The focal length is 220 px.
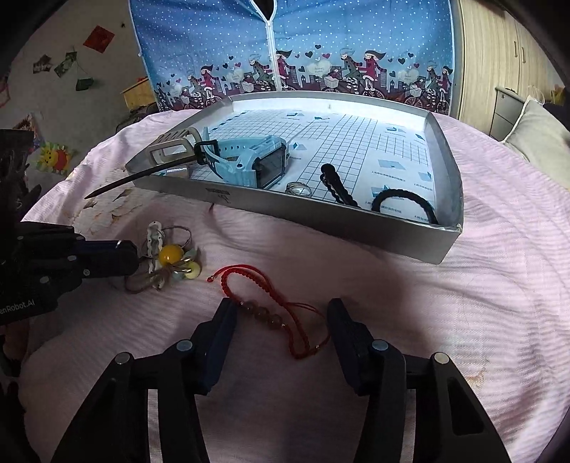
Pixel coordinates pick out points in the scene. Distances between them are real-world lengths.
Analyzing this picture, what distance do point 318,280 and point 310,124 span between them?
0.230 metres

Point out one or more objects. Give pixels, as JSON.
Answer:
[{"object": "red cord bracelet", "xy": [249, 278]}]

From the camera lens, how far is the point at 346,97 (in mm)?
263

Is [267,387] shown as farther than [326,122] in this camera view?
No

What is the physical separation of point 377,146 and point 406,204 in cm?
9.6

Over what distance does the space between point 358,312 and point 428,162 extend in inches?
7.42

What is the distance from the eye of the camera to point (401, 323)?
93 millimetres

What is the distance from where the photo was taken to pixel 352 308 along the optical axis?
105 mm

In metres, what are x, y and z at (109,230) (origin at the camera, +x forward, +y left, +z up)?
(0.180, 0.184, 0.019)

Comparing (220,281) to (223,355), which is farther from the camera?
(220,281)

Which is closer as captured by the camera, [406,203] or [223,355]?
[223,355]

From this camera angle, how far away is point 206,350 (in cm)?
7.4

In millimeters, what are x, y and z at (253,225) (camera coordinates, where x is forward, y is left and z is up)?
(149, 19, 15)

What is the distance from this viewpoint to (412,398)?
7.0cm

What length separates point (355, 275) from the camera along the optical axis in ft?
0.377

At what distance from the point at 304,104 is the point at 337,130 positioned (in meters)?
0.110

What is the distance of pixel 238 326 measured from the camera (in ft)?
0.353

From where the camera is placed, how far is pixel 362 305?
0.342 ft
